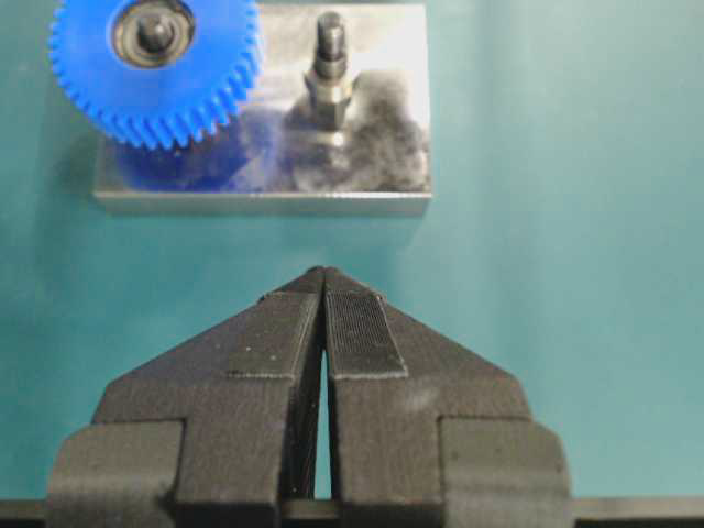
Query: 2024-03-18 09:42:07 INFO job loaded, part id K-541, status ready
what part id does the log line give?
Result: K-541
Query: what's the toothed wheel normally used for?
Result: passing rotation to another gear
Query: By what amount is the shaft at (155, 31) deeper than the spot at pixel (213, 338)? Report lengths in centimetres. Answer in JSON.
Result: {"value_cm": 16.4}
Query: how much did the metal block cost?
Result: i can't tell its price from the photo.
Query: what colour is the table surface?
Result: teal green
